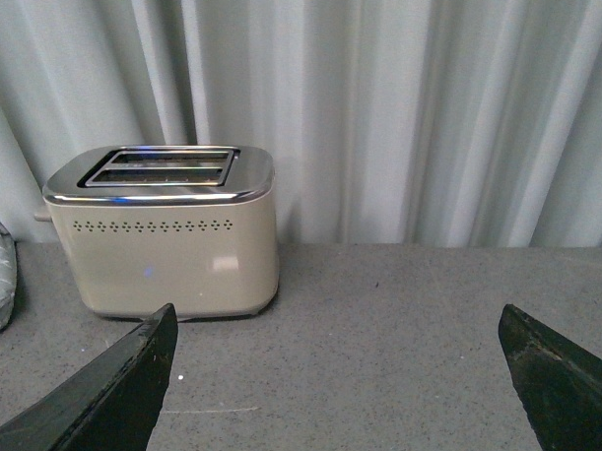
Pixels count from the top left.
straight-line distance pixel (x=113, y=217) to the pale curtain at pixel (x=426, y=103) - 434 millimetres
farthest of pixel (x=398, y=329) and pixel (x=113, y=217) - pixel (x=398, y=329)
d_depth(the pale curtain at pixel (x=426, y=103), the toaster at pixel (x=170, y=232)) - 142 millimetres
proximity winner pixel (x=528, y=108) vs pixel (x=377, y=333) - pixel (x=377, y=333)
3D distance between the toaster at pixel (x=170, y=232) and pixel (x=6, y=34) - 386 millimetres
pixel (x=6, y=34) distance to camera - 522 millimetres
